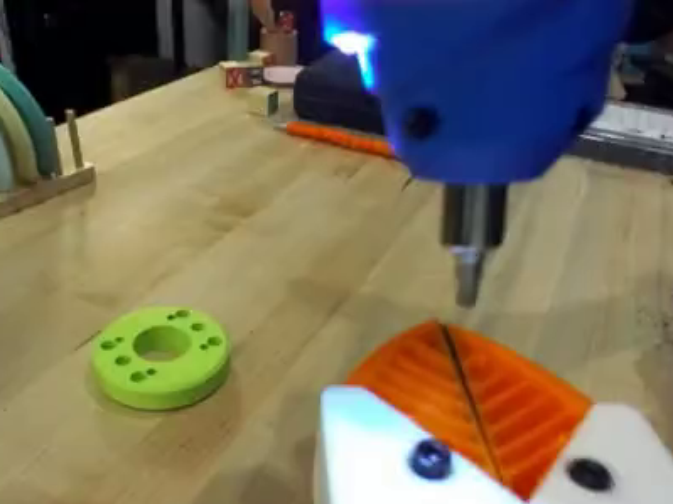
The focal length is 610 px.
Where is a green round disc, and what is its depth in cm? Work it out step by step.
Location: (159, 363)
Opposite edges: (93, 359), (228, 359)
Size in pixels = 228 - 93 = 135 px
Real size ~ 8.6 cm
Depth = focal length * real size / size in pixels = 610 * 8.6 / 135 = 38.9 cm
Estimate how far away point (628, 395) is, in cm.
42.5
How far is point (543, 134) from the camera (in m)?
0.095
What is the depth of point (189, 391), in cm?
38.3
